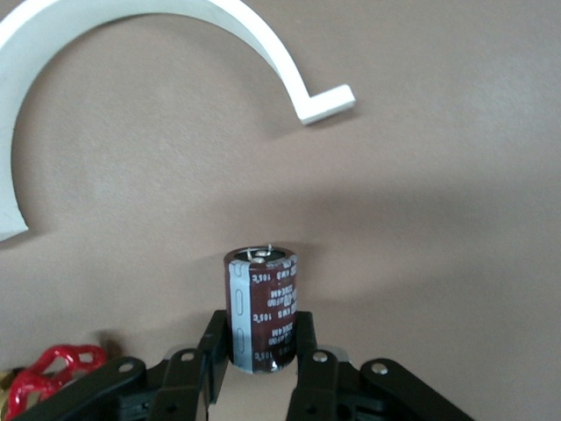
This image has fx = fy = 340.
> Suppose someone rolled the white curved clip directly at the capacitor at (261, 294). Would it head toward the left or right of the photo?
Right
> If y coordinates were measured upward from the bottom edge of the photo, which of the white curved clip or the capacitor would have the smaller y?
The capacitor
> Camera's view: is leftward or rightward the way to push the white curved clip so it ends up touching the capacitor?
Rightward
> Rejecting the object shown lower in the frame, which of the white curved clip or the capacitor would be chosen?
The white curved clip
